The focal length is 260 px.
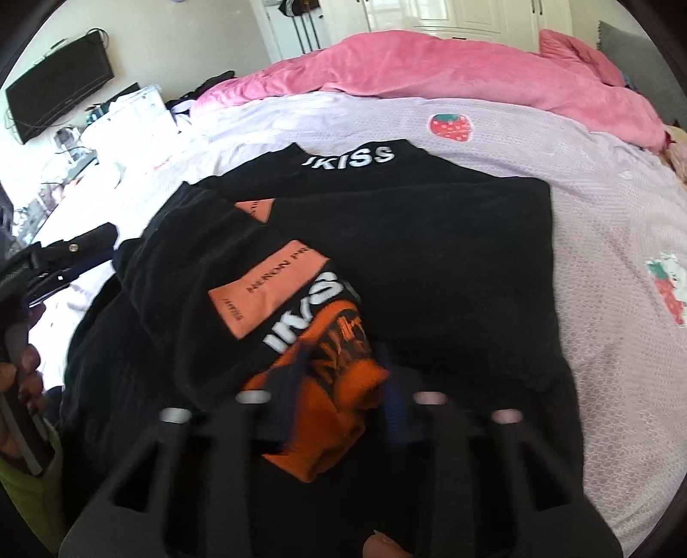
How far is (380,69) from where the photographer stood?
0.372m

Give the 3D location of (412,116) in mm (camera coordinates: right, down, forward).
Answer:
(101, -235, 310)

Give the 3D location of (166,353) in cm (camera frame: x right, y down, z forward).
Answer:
(-12.2, 4.9, 15.0)

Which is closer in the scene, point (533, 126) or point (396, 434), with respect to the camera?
point (396, 434)

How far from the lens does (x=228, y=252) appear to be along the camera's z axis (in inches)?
7.07

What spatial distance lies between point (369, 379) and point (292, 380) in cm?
3.1

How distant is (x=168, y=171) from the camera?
403mm

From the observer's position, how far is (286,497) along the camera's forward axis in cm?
8.9

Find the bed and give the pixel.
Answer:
(601, 215)

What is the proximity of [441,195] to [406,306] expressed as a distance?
10.4 centimetres

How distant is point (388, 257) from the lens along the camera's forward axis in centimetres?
16.0

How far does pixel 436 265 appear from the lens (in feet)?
0.488

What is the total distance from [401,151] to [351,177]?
0.062 meters

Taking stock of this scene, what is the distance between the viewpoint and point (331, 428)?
95mm

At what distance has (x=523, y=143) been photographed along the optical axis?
8.97 inches

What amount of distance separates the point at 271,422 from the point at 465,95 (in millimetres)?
480

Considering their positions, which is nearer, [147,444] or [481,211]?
[147,444]
